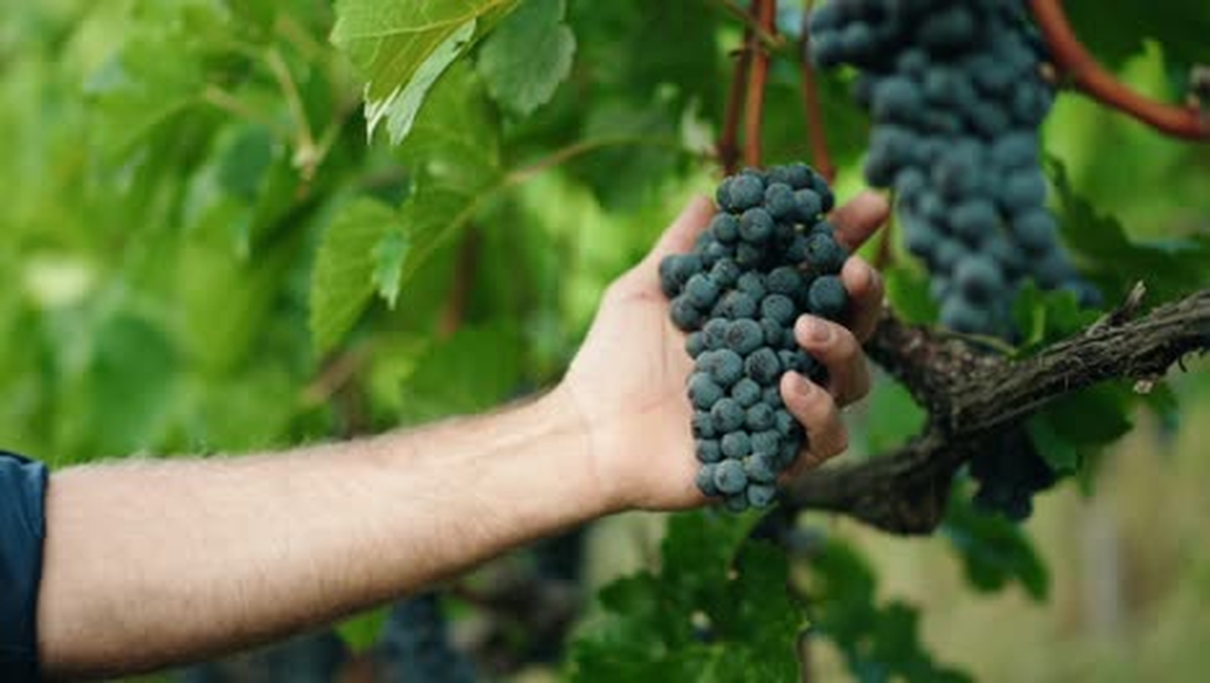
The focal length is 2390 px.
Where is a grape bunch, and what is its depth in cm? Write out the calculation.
Location: (753, 324)
Endpoints: (727, 508), (776, 166)
Apparent size = √((776 − 727)² + (508 − 166)²) = 345 px
Physical size ≈ 14.5 cm
Distance from the camera = focal length × physical size / apparent size = 2390 × 14.5 / 345 = 100.4 cm
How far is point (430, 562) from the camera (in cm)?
111.5
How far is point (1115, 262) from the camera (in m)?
1.226
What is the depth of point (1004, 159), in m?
1.157
